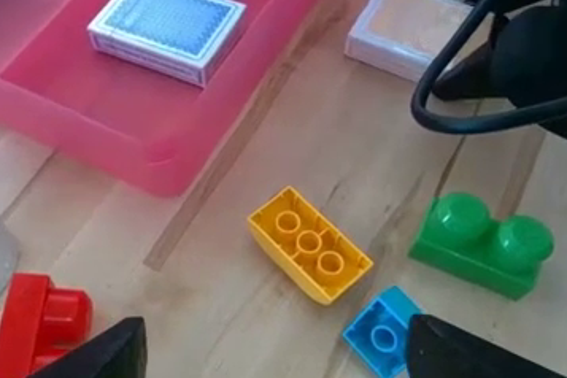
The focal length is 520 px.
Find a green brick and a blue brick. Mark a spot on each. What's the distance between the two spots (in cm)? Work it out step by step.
Green brick: pixel (491, 251), depth ≈ 26.3 cm
Blue brick: pixel (375, 334), depth ≈ 24.9 cm
Offset across the image ≈ 7.5 cm
Depth offset = 26.3 − 24.9 = 1.4 cm
Distance = √(offset across the image² + depth offset²) = √(7.5² + 1.4²) = 7.6 cm
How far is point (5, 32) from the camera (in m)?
0.353
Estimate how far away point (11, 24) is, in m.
0.359
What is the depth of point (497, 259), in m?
0.260
